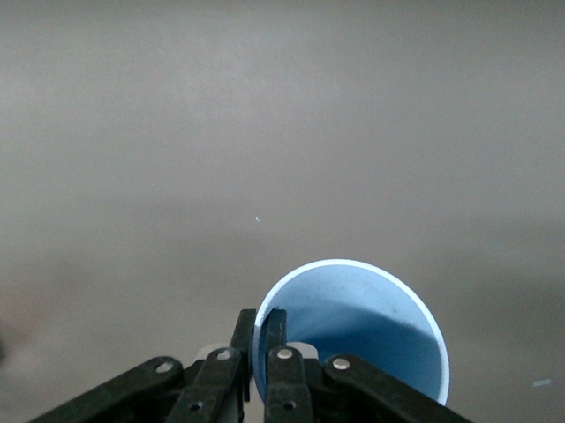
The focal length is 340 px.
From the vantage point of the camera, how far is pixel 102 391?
99mm

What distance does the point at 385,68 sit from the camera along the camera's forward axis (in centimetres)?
38.4

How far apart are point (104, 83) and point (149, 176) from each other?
0.496 feet

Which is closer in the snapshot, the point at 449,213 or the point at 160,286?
the point at 449,213

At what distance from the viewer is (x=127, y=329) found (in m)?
0.598

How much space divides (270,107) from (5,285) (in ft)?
2.130

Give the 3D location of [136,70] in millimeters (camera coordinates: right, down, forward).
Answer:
(-211, -206, 480)

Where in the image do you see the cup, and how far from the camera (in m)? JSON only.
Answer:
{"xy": [353, 330], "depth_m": 0.194}

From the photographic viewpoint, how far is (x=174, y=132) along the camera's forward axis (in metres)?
0.484

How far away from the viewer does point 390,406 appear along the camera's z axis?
9.0 cm

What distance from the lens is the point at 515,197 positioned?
1.224 ft

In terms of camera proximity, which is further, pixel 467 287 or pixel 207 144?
pixel 207 144

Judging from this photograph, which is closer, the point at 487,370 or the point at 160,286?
the point at 487,370

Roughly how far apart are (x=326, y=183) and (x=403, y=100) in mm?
131

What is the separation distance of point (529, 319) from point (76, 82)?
0.694 metres

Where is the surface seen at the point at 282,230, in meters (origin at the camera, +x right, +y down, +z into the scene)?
(-0.004, 0.021, 0.467)

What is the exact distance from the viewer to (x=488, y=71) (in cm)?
35.5

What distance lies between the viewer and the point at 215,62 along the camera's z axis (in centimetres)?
44.2
